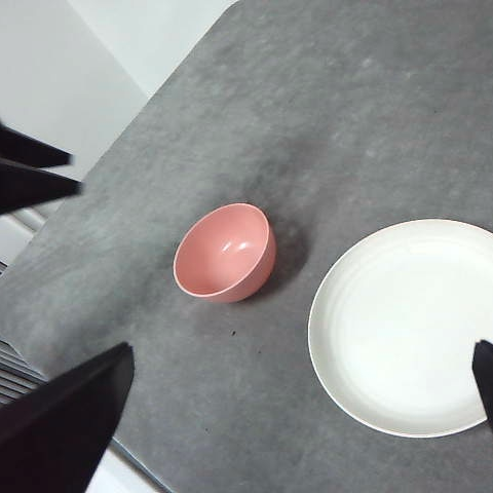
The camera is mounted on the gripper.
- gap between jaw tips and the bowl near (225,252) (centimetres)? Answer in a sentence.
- The bowl near (225,252) lies roughly 43.5 centimeters from the fingertips.
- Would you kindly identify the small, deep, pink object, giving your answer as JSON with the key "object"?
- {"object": "bowl"}
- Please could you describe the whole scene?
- A small pink bowl and a round white plate sit on a mottled grey surface, and both are empty. Dark gripper parts reach in from the edges of the view, and a pale area is visible beyond the surface at the upper left.
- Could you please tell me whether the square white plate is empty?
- The white plate is empty, but it is round rather than square.
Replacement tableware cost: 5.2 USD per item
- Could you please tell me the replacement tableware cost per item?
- The replacement tableware cost is 5.2 USD per item.
